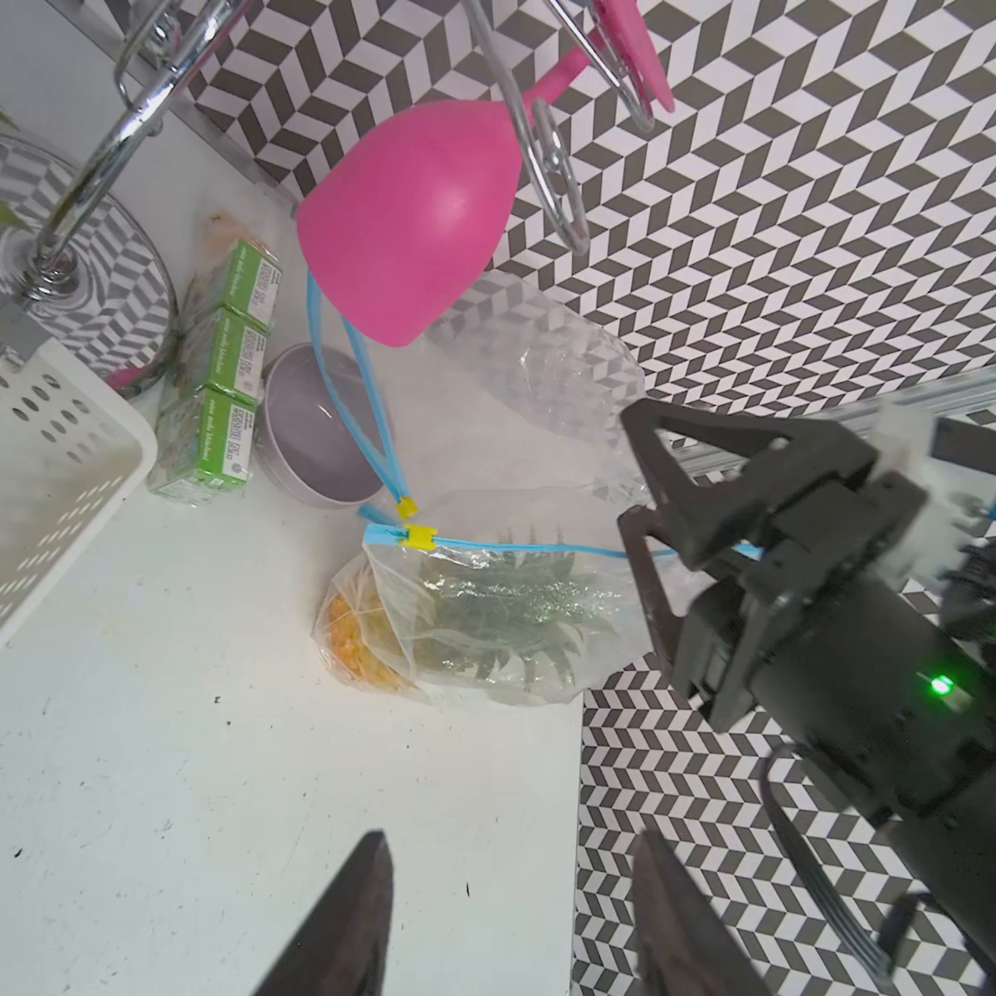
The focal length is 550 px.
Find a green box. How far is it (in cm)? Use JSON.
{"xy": [236, 285], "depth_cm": 35.8}
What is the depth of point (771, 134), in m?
0.43
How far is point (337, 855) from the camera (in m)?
0.44
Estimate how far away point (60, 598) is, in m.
0.33
